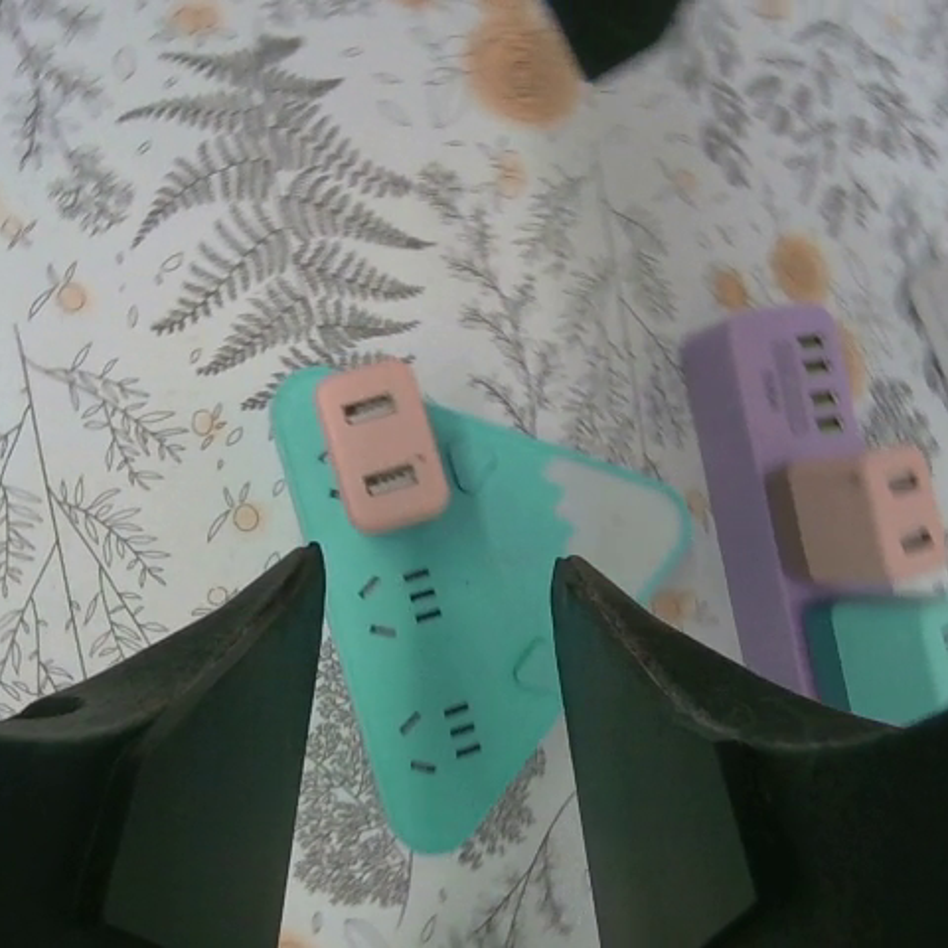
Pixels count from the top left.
Question: From the camera's angle, does the pink USB plug at (378, 435) head right if it's pushed at the teal plug at (897, 660)?
Answer: Yes.

Question: Cropping steadily from the left border, which object starts losing pixels first: the teal plug at (897, 660) or the pink USB plug at (378, 435)?
Answer: The pink USB plug.

Question: If someone viewed this photo upside down, would the pink USB plug at (378, 435) look lower than the teal plug at (897, 660) to them?
Answer: Yes.

